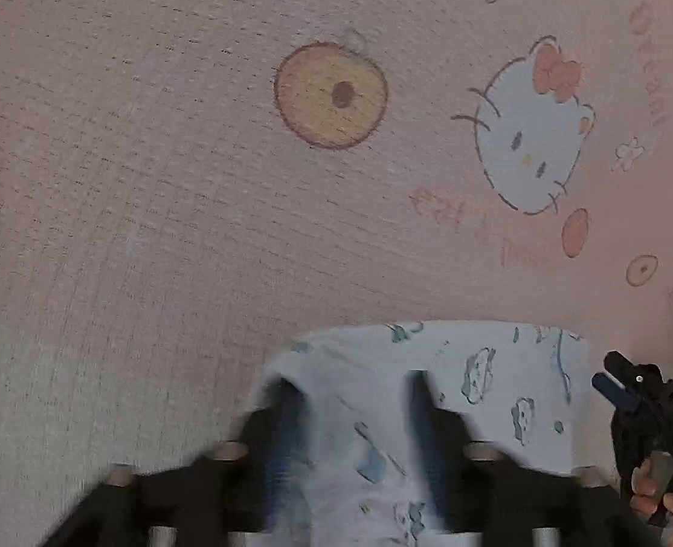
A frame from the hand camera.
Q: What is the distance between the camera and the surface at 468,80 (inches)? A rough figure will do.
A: Roughly 8 inches
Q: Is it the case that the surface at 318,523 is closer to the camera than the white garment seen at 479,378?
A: Yep
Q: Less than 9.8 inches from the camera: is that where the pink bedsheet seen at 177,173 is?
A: Yep
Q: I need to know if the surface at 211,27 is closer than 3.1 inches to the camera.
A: Nope
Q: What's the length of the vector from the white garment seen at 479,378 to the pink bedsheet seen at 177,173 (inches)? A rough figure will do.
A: Roughly 9 inches
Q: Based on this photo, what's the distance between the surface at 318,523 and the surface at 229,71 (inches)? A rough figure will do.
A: Roughly 9 inches
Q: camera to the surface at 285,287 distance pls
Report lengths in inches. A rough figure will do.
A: Roughly 7 inches
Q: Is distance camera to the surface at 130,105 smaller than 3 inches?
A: Nope
